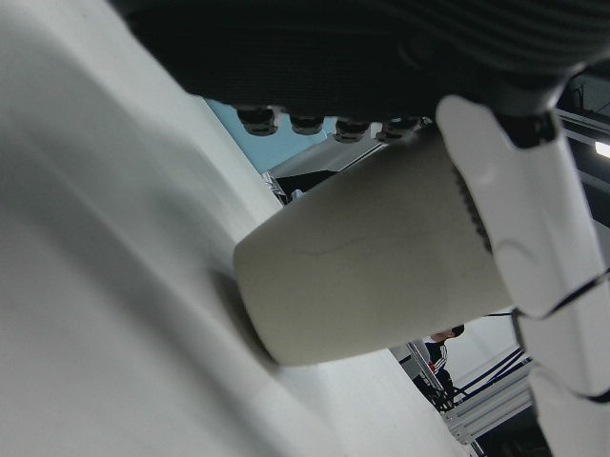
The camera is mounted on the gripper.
Q1. How far is it from the surface at <24, 167> over to the surface at <118, 156>, in centimeters?
A1. 5.4 cm

Q2. How far is it from the surface at <583, 441> over to the surface at <402, 69>, in centimeters?
A2. 8.3 cm

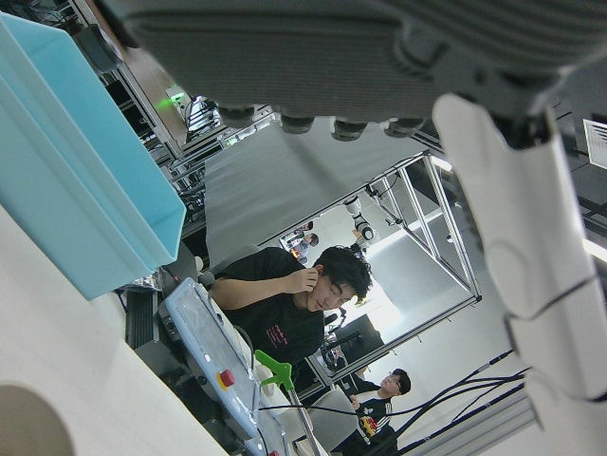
Q3. How far is it from the surface at <526, 179> over to the surface at <94, 376>, in centimeters?
A3. 52.1 cm

Q4. How far is it from the surface at <4, 352> over to the surface at <161, 418>, in centimeters?
A4. 24.4 cm

